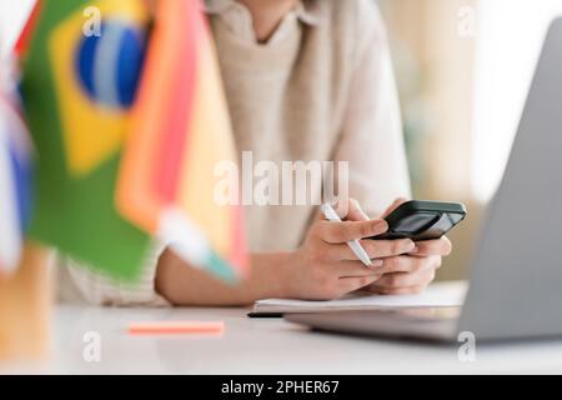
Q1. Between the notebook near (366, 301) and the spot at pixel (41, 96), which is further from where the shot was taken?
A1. The notebook near (366, 301) is further away.

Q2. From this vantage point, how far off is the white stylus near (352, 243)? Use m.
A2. Looks like 1.379m.

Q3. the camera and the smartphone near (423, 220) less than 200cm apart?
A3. Yes.

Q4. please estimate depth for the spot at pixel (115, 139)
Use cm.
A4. 87.7cm from the camera.

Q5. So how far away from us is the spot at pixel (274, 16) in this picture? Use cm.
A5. The spot at pixel (274, 16) sits about 187.4cm away.

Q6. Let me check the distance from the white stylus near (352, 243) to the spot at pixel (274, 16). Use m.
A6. ~0.600m

